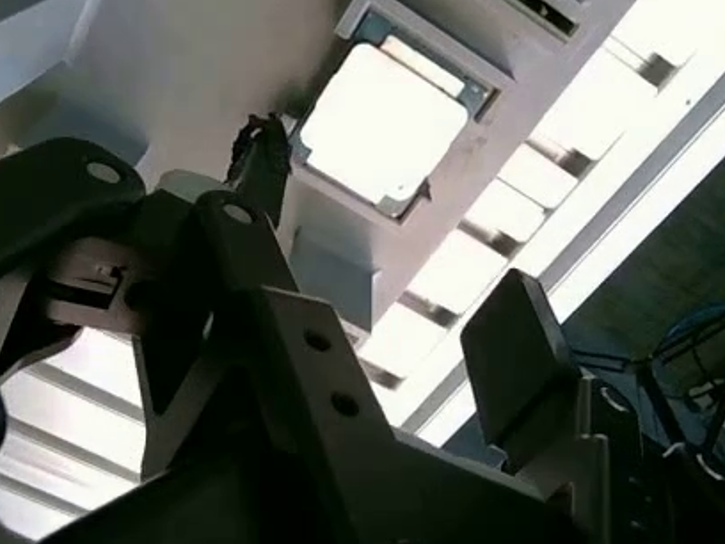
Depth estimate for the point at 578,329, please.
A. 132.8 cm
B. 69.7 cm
A
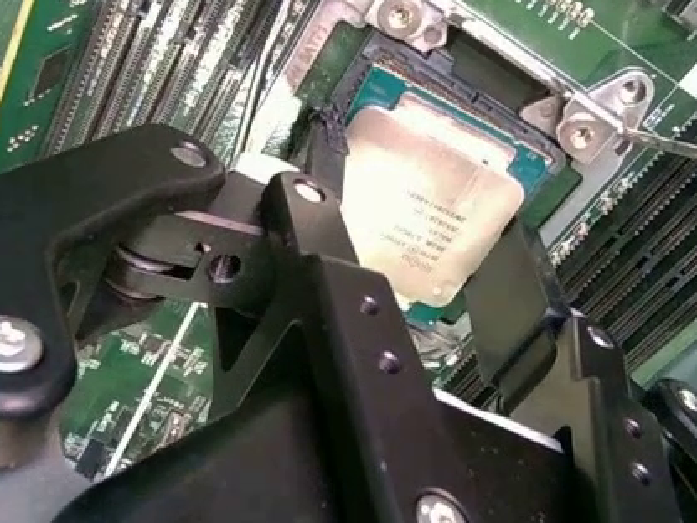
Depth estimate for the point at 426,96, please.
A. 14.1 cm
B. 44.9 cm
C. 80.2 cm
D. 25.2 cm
A
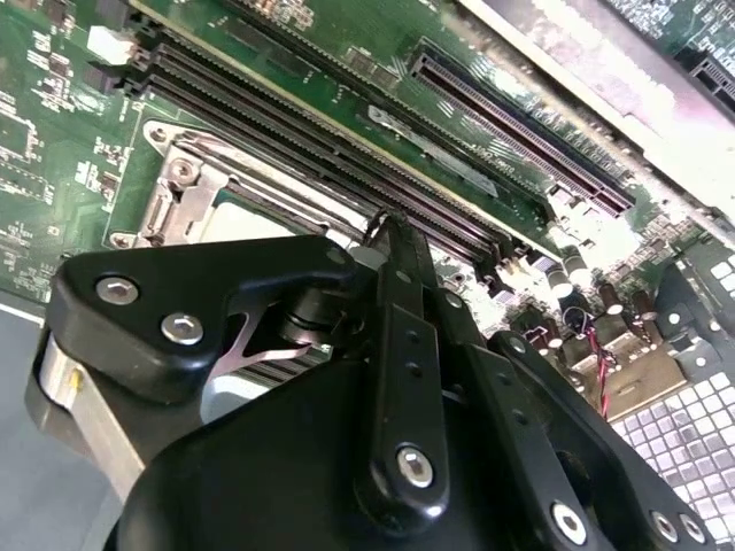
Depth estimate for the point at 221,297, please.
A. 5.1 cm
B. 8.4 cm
B
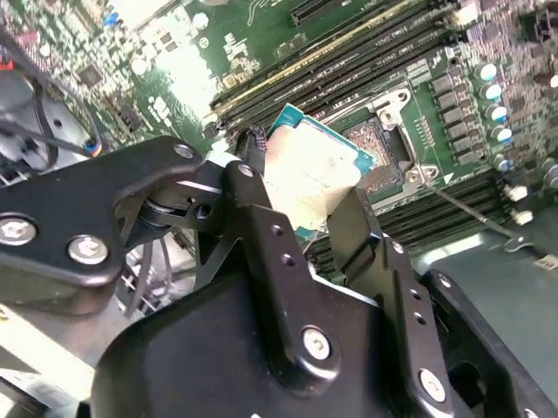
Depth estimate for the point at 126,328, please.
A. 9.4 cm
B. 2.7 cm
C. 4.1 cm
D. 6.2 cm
D
